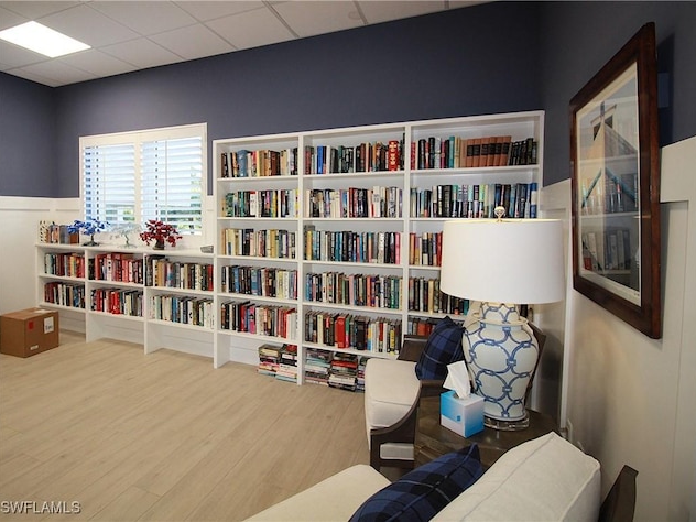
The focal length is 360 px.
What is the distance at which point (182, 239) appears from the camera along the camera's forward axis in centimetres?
362

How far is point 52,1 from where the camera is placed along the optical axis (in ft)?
8.51

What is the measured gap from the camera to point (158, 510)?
5.35ft

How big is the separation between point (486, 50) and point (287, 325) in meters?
2.56

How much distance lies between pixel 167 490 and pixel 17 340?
9.14 ft

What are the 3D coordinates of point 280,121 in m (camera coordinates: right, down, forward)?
(-0.59, -1.22, 3.16)

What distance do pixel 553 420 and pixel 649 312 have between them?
702 millimetres

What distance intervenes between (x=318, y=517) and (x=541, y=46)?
2.86 meters

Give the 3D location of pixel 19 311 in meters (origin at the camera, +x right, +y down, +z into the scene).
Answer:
(-3.44, 0.52, 3.77)

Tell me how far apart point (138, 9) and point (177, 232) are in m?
1.85

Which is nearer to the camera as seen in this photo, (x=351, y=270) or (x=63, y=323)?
(x=351, y=270)

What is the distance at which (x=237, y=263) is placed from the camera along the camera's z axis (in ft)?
11.0

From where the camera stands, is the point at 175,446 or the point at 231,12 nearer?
the point at 175,446

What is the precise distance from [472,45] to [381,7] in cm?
72

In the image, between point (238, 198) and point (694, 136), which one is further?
point (238, 198)

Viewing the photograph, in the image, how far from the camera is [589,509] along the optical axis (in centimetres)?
64

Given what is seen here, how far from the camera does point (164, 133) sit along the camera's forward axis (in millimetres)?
3625

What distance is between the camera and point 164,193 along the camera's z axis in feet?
12.0

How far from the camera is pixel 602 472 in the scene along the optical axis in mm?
1248

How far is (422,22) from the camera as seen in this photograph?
8.90ft

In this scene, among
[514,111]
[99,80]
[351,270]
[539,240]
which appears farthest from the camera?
[99,80]

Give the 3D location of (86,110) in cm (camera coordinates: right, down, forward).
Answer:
(-294, -169, 404)

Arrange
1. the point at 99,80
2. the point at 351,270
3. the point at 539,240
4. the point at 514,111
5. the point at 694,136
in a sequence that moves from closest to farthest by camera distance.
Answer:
the point at 694,136 → the point at 539,240 → the point at 514,111 → the point at 351,270 → the point at 99,80
